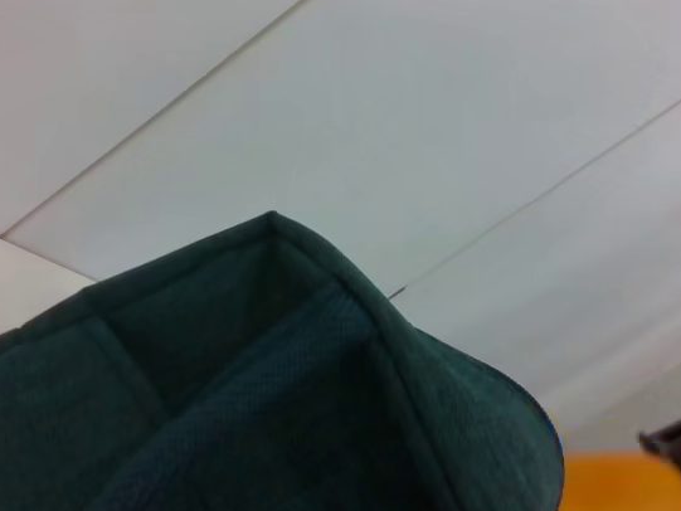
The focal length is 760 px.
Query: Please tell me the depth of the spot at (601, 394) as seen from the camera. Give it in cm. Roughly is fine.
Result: around 154cm
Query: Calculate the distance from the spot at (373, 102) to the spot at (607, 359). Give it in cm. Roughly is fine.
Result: around 97cm
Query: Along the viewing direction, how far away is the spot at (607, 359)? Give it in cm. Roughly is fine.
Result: around 133cm
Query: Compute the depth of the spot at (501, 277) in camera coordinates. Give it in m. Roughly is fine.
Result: around 0.84m
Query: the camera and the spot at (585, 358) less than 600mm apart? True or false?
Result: false
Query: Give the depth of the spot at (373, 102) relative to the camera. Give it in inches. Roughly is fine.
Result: around 20in
